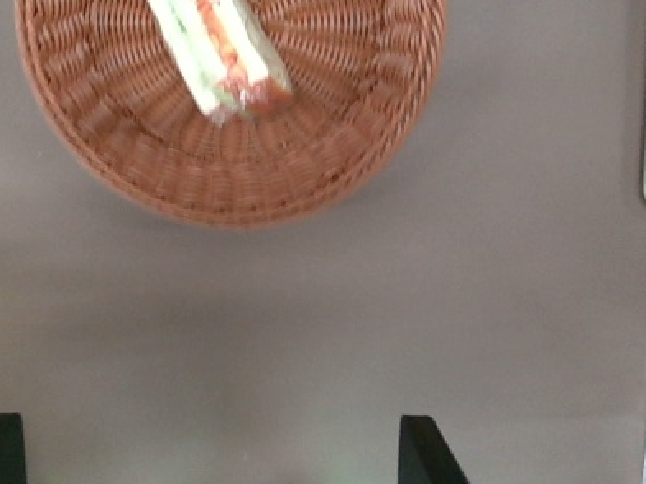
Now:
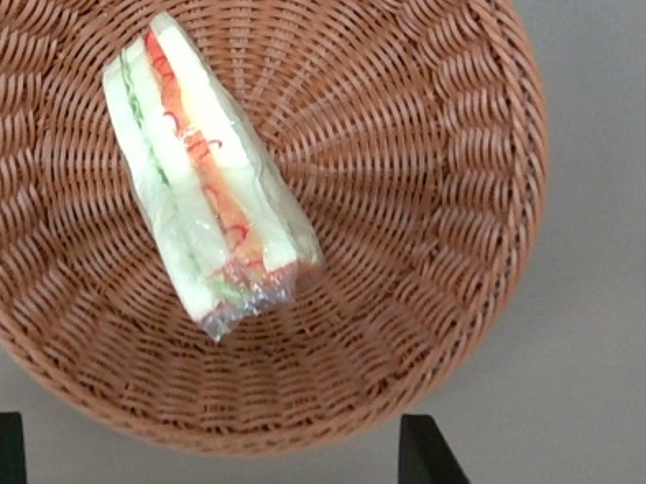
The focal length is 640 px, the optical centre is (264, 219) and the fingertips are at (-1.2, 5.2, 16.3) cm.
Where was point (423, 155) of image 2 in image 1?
[365, 14]
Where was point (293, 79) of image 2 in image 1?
out of view
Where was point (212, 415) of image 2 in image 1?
[217, 201]
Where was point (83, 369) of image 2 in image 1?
[126, 172]
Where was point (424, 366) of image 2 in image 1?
[362, 163]
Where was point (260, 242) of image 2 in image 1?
[246, 66]
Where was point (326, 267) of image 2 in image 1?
[296, 97]
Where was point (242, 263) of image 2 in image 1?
[235, 78]
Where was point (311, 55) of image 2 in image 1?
out of view
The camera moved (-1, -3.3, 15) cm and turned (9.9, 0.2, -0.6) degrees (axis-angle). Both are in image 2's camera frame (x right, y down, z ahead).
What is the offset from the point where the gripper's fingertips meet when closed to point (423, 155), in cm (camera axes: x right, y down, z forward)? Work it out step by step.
Same point in image 1: (365, 14)
Lens distortion: small
Without the rotation = (365, 14) rotated by (-9.9, -0.2, 0.6) degrees = (360, 132)
Disparity in x = 360 - 423 = -63 px
Pixels from centre = 360 - 264 = 96 px
Depth = (focal length * move right - pixels from centre * move ahead) / disparity = (640 * (-1) - 96 * 15) / (-63) = (-640 - 1440) / (-63) = -2080 / (-63) = 33.0 cm
Right of the camera = (x - centre x) * depth / focal length = (423 - 264) * 33.0 / 640 = 8.2 cm
Down from the camera = (y - centre y) * depth / focal length = (155 - 219) * 33.0 / 640 = -3.3 cm
From the fingertips = (right, down, depth) - fingertips = (8.2, -3.3, 33.0) - (-1.2, 5.2, 16.3) = (9.4, -8.5, 16.7) cm
Between the fingers? no
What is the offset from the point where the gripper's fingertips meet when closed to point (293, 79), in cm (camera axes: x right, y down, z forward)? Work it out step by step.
Same point in image 1: out of view, so can't triangulate
Depth by eye ≈ 32.6 cm
Right of the camera = (x - centre x) * depth / focal length = (293 - 264) * 32.6 / 640 = 1.5 cm
Down from the camera = (y - centre y) * depth / focal length = (79 - 219) * 32.6 / 640 = -7.1 cm
From the fingertips = (right, down, depth) - fingertips = (1.5, -7.1, 32.6) - (-1.2, 5.2, 16.3) = (2.7, -12.3, 16.3) cm
Between the fingers? no
